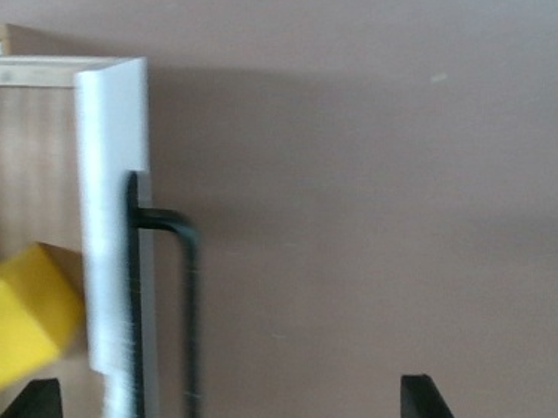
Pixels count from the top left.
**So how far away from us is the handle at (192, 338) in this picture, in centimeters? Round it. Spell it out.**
thirty-one centimetres

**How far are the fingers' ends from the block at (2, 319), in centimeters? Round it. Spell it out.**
seventeen centimetres

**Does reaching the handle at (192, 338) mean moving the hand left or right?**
left

